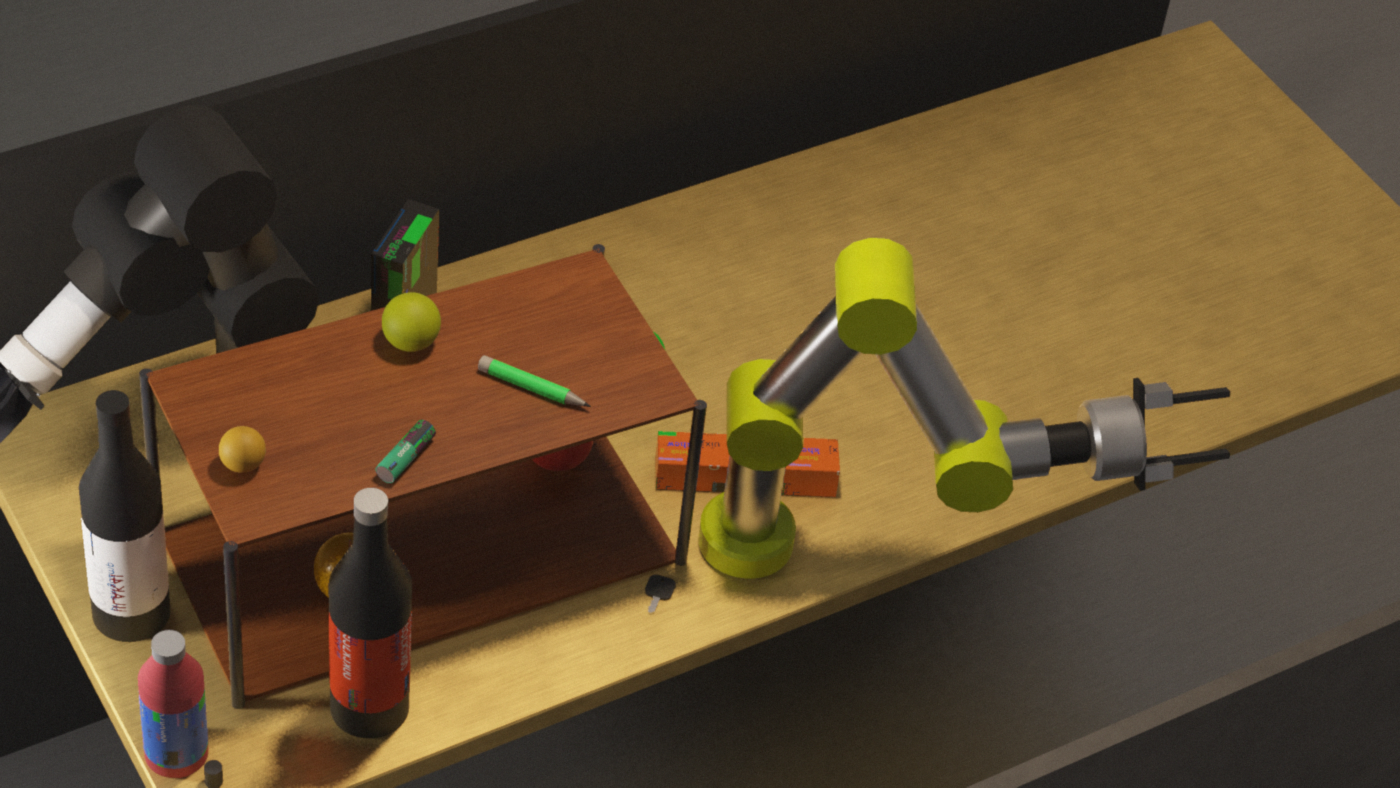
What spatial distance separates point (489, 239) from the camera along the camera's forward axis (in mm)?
3342

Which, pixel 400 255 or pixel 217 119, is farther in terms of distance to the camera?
pixel 400 255

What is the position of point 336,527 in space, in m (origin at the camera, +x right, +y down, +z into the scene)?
(-0.368, 0.135, 2.910)

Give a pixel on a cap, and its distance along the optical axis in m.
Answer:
(213, 774), 2.669 m

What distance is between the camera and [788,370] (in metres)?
2.740

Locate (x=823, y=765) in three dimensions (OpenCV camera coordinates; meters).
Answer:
(0.156, 0.470, 3.636)

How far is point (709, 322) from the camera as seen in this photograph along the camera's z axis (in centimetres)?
316.7

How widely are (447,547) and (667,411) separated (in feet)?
1.006

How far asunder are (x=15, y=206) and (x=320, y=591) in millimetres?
511

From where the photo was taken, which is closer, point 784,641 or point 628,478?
point 628,478

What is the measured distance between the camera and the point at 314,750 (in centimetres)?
272.5

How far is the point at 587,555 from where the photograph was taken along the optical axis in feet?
9.559

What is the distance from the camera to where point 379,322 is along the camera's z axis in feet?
9.175

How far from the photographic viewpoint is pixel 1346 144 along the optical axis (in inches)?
179.68

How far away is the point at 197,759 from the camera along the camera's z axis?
8.812 ft

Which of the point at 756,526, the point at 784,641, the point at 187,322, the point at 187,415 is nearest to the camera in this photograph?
the point at 187,415

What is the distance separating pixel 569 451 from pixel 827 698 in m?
0.886

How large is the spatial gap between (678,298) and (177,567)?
65.8cm
